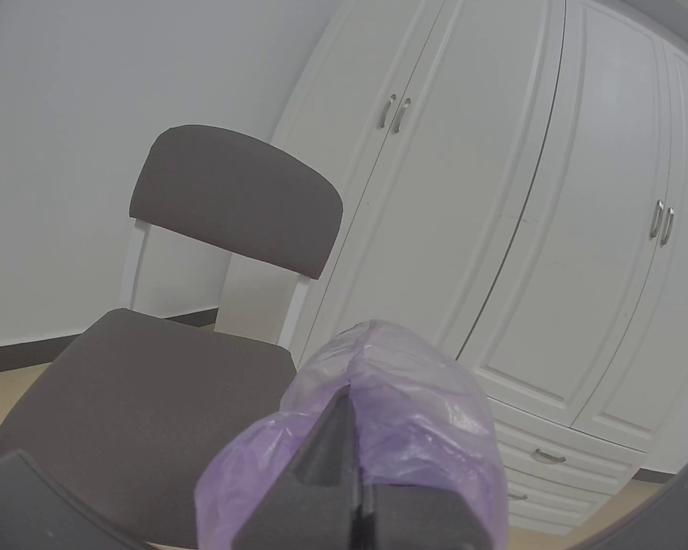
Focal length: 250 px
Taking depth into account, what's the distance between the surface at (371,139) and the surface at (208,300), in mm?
It comes to 985 mm.

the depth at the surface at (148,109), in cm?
Somewhere near 53.3 cm.

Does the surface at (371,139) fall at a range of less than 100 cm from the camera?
Yep

